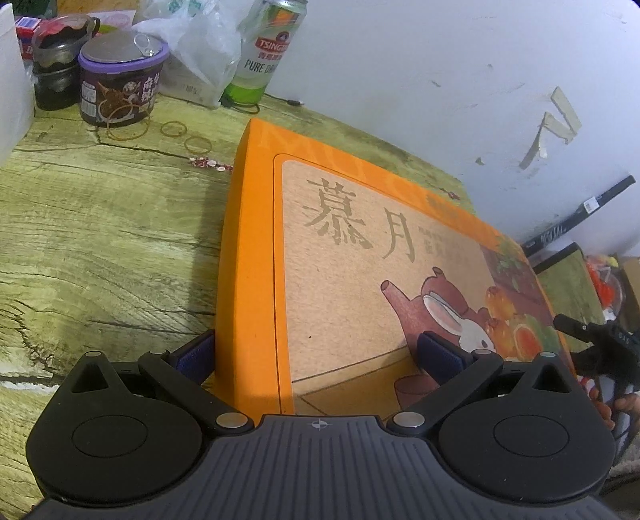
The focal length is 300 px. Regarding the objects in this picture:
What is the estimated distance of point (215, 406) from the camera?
2.61 inches

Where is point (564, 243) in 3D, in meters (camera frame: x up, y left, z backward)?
(0.063, -0.825, -0.762)

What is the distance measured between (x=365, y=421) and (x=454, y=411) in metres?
0.025

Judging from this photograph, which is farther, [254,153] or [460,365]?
[254,153]

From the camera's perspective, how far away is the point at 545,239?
31.81 inches

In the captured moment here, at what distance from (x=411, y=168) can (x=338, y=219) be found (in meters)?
0.384

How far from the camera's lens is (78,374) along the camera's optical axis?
66 mm

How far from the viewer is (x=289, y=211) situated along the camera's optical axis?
159 millimetres

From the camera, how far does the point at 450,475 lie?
42 millimetres

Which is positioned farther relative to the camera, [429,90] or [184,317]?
[429,90]

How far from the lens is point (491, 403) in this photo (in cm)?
6.0

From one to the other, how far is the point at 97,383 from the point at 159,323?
0.120 metres

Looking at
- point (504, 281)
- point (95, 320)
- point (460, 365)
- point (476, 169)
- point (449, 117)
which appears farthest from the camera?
point (476, 169)

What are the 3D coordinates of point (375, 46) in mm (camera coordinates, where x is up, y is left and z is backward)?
(311, -79, -344)

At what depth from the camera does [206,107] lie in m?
0.324

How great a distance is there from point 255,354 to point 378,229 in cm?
11.4

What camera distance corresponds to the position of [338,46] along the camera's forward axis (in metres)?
0.343
